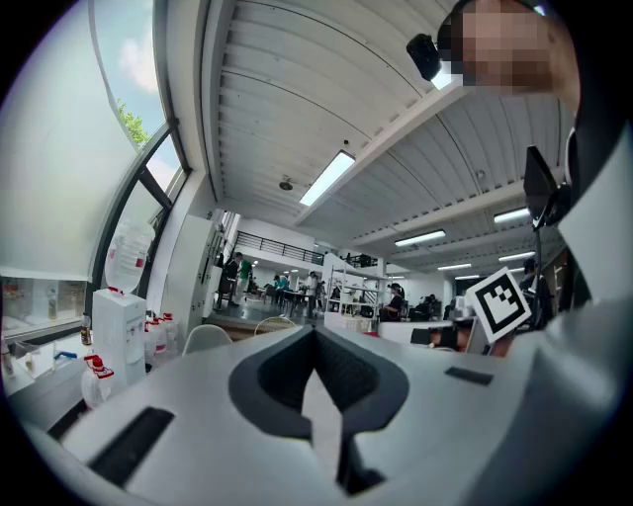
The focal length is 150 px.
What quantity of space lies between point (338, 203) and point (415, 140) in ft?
5.57

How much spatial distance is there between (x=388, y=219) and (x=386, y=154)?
1.71 m

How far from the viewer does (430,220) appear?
2467mm

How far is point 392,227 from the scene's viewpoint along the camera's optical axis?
304.0 centimetres

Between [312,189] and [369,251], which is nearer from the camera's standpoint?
[312,189]

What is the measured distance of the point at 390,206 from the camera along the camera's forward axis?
8.462ft

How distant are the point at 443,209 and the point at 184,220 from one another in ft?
13.94

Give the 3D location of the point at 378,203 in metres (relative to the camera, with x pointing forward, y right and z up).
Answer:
(2.565, 1.141, 0.937)

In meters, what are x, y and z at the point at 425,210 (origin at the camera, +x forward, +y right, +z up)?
(2.444, 2.107, 0.823)

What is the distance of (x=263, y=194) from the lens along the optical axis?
2.76m

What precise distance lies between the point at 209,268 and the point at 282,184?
1752 mm

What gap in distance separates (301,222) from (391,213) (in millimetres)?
2105

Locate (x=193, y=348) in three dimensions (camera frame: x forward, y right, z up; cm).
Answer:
(66.2, -75.8, -58.6)

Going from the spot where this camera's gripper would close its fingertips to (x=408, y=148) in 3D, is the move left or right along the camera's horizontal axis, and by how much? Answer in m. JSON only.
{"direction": "right", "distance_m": 1.089}

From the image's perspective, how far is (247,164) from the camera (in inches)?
78.90

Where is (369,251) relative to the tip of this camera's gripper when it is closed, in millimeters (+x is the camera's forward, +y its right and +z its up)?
(4367, 1630, 111)

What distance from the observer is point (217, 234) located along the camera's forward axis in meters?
2.18

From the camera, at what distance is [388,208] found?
2.64 metres

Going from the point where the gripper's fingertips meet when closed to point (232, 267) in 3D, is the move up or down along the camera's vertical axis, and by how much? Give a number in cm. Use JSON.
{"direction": "down", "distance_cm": 28.4}

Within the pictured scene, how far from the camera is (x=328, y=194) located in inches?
88.18

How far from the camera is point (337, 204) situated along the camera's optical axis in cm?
279.6

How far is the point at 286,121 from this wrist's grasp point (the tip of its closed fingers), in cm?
196.9

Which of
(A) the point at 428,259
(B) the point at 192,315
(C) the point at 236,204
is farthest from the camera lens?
(A) the point at 428,259

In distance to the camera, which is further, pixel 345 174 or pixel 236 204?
pixel 236 204

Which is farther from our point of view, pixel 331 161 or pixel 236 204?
pixel 236 204

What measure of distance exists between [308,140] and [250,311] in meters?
4.05

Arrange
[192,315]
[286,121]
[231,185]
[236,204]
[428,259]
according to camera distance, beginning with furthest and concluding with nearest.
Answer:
[428,259], [236,204], [231,185], [192,315], [286,121]
